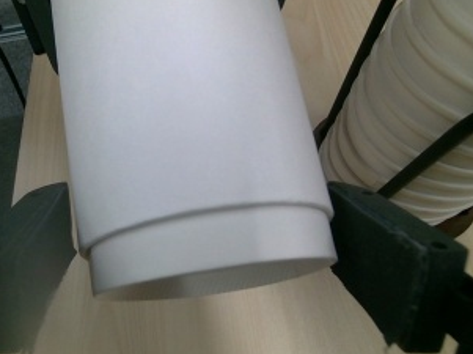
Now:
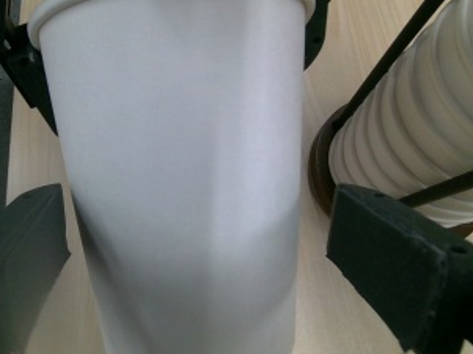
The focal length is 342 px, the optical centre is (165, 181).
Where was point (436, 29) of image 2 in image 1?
[389, 25]
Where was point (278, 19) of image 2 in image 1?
out of view
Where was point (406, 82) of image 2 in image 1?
[372, 75]
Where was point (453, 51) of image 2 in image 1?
[403, 37]
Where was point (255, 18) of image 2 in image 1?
out of view
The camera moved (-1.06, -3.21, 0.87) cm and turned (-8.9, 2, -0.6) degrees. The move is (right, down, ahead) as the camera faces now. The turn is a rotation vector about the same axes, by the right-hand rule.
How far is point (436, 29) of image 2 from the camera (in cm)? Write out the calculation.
Same point in image 1: (389, 25)
Lens distortion: small
With the camera's turn undone = (389, 25) rotated by (8.9, -2, 0.6) degrees = (393, -37)
Parallax in y = -37 - 29 = -66 px
Pixels from centre = -37 - 181 = -218 px
Depth = (focal length × move down - pixels from centre × move ahead) / parallax = (342 × (-3.21) - (-218) × 0.87) / (-66) = (-1097.82 - (-189.66)) / (-66) = -908.16 / (-66) = 13.8 cm
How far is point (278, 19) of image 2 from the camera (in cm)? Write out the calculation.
Same point in image 1: out of view, so can't triangulate
Estimated depth ≈ 7.7 cm
